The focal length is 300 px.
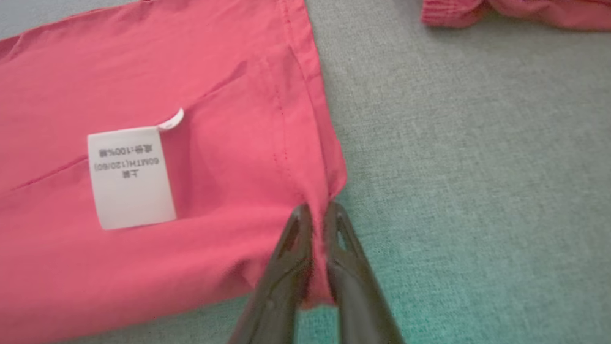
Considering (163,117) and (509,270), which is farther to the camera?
(163,117)

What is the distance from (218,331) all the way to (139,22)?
0.671ft

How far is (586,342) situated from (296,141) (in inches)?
5.22

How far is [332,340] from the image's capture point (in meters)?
0.11

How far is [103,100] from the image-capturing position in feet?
0.59

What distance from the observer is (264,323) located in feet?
0.20

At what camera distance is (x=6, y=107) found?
0.620 feet

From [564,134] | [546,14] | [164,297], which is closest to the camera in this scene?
[164,297]

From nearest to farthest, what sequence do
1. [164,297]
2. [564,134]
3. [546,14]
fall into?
[164,297], [564,134], [546,14]

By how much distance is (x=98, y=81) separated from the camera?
18.8 centimetres

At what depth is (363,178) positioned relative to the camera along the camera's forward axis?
0.14 m

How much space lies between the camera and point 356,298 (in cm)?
6.5

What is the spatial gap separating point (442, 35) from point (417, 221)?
11.6cm

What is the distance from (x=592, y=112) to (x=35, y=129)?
300 millimetres

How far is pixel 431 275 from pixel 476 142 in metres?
0.07

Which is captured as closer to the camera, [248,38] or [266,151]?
[266,151]

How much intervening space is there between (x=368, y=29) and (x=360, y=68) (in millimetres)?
33

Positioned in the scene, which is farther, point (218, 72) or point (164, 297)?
point (218, 72)

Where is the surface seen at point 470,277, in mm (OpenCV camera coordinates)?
(66, 42, 115)

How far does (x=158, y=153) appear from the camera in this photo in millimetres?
110

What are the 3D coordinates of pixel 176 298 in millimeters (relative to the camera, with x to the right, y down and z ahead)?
(-49, 48, 112)

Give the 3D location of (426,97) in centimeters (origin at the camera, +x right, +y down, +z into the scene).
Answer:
(6.2, -3.8, 15.5)

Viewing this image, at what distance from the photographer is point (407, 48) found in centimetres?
17.3
